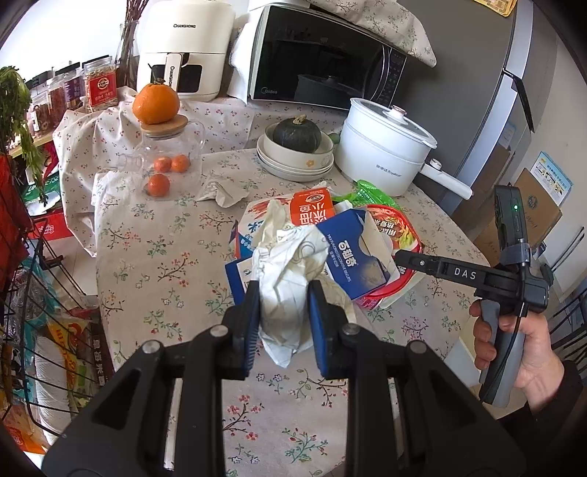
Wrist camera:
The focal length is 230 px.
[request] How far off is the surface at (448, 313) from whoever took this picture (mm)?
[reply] 299 millimetres.
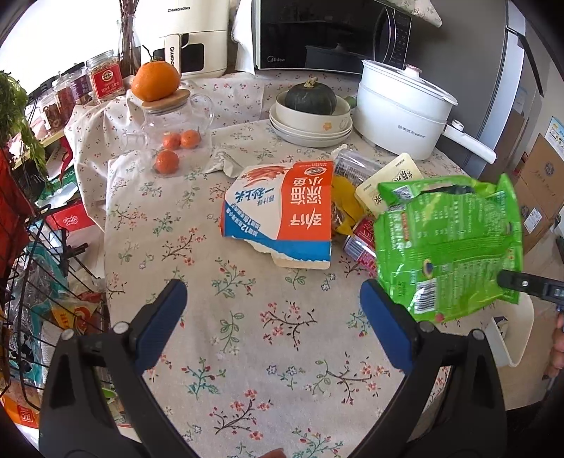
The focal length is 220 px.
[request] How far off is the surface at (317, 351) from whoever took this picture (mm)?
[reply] 176 millimetres.
